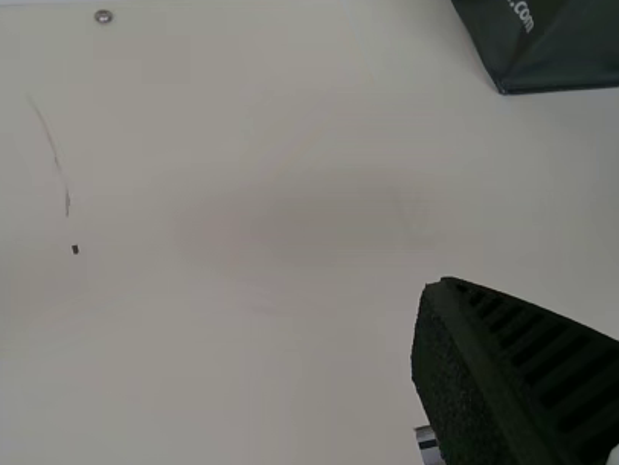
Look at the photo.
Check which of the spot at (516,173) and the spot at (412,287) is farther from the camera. The spot at (516,173)
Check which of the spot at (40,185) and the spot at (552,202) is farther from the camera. The spot at (552,202)
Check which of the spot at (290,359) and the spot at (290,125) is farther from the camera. The spot at (290,125)
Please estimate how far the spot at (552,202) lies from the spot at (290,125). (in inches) 8.2 inches
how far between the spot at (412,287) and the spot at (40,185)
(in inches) 10.3 inches
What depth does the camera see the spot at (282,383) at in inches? 14.2 inches
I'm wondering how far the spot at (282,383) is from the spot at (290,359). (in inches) 0.6 inches
